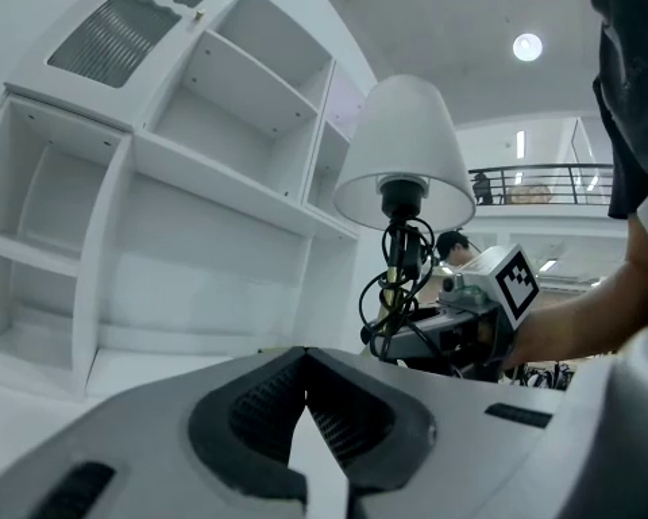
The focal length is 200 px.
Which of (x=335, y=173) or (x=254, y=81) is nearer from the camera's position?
(x=254, y=81)

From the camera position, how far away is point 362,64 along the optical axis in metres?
1.145

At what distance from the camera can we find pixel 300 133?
0.573 meters

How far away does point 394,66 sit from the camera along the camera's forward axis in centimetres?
342.6

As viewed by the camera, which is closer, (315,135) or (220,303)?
(315,135)

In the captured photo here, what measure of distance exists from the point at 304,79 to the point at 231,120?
37.6 centimetres

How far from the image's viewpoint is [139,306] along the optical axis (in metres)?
0.428

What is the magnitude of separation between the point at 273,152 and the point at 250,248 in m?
0.359

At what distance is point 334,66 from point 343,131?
0.318m

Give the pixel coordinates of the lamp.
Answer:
(404,161)

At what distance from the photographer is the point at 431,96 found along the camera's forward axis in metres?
0.186

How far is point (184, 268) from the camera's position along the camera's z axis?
0.518 m

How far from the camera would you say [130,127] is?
0.695 ft

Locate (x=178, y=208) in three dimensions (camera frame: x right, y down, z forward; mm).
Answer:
(-413, -143, 488)

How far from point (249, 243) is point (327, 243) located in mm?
308

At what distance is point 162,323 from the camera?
47.5cm

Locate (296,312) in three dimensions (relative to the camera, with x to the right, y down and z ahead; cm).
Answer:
(-11.6, 23.0, 85.5)

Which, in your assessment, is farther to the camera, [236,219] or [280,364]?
[236,219]
